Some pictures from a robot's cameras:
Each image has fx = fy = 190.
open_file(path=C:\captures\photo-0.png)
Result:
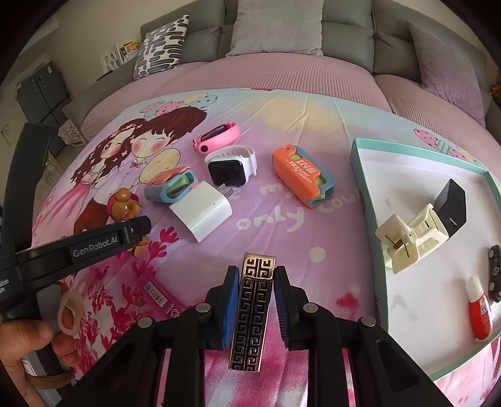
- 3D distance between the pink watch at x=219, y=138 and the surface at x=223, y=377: 22.8 cm
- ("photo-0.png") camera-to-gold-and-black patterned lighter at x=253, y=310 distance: 11.1 cm
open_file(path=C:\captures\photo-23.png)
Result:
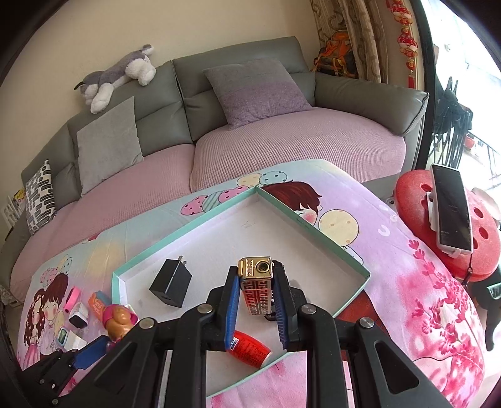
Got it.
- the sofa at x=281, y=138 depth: 54.3 cm
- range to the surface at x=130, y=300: 23.8 cm
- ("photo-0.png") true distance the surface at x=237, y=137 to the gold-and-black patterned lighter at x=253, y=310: 19.2 cm
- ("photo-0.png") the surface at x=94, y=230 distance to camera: 8.5 cm
